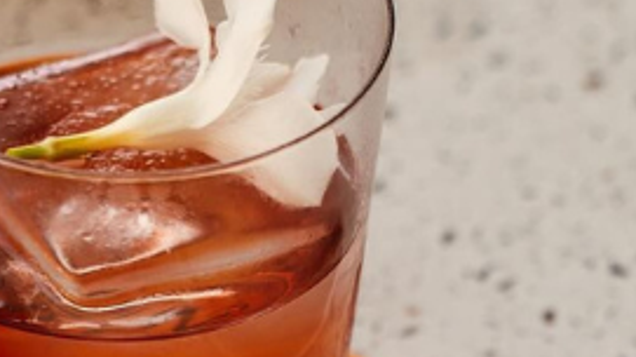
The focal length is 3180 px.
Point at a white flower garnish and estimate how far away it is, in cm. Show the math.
Position in the image: (226, 92)
Edge pixels: (12, 146), (336, 144)
Span in the image = √((336 - 12)² + (146 - 144)²) = 324 px
Actual span ≈ 4.6 cm
Depth = focal length × actual span / span in the image = 3180 × 4.6 / 324 = 45.1 cm
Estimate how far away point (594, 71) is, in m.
0.616
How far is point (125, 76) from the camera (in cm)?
47.6
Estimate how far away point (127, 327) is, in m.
0.447
